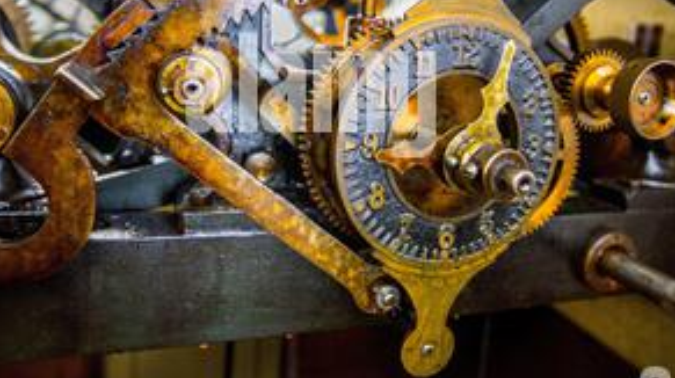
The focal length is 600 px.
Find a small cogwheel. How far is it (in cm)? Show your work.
Position in the image: (592, 89)
Edges: (585, 131), (599, 49)
Size in pixels = √((599 − 585)² + (131 − 49)²) = 83 px
Physical size ≈ 8.6 cm
Depth = focal length × physical size / size in pixels = 600 × 8.6 / 83 = 62.2 cm
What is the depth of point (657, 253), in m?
0.691
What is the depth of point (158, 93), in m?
0.473
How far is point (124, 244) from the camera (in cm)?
52.6
